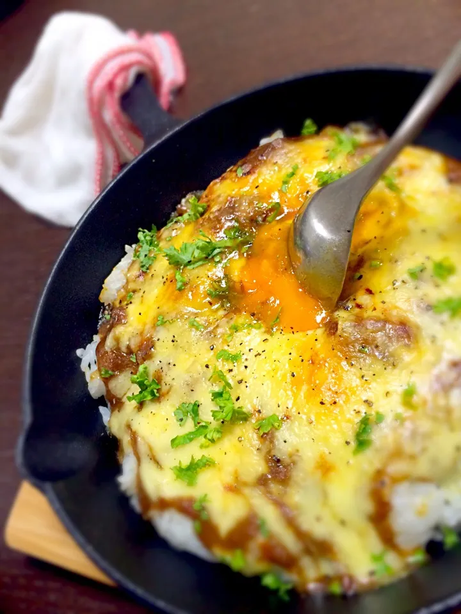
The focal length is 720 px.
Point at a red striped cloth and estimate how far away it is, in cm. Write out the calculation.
Position in the image: (117, 84)
Edge pixels: (95, 192), (157, 34)
Size in pixels = sqrt((157 - 95)^2 + (192 - 34)^2) = 170 px
Physical size: about 8.0 cm
Depth = focal length * physical size / size in pixels = 720 * 8.0 / 170 = 33.9 cm
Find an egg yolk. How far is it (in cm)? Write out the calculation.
Position in the image: (276, 283)
Edge pixels: (258, 232), (295, 330)
Size in pixels = sqrt((295 - 258)^2 + (330 - 232)^2) = 105 px
Physical size: about 3.9 cm
Depth = focal length * physical size / size in pixels = 720 * 3.9 / 105 = 26.7 cm
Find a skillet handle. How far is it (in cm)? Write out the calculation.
Position in the image: (146, 111)
Edge pixels: (132, 84), (161, 137)
Size in pixels = sqrt((161 - 132)^2 + (137 - 84)^2) = 60 px
Physical size: about 2.6 cm
Depth = focal length * physical size / size in pixels = 720 * 2.6 / 60 = 31.2 cm
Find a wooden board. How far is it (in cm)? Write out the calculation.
Position in the image: (45, 535)
Edge pixels: (13, 504), (113, 584)
Size in pixels = sqrt((113 - 13)^2 + (584 - 504)^2) = 128 px
Physical size: about 5.1 cm
Depth = focal length * physical size / size in pixels = 720 * 5.1 / 128 = 28.7 cm
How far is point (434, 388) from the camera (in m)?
0.233
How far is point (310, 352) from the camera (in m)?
0.246
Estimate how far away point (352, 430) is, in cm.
23.6
